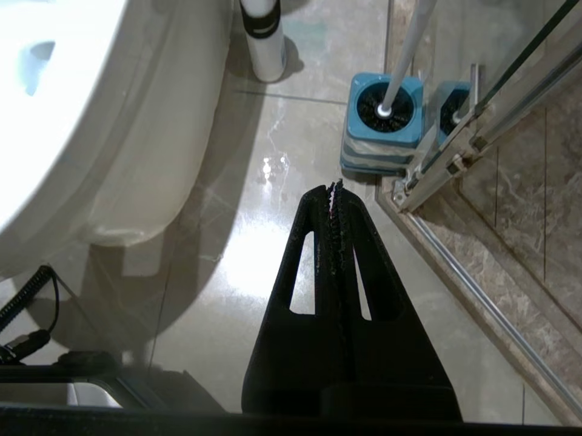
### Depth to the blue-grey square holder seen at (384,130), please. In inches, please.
The depth is 20.6 inches.

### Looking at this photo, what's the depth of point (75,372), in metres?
I'd say 0.408 metres.

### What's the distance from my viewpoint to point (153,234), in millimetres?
Around 655 millimetres.

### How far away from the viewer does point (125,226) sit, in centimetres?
The depth is 56.1 centimetres.

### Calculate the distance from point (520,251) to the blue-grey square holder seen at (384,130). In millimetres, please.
297 millimetres

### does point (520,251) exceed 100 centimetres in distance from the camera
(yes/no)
no

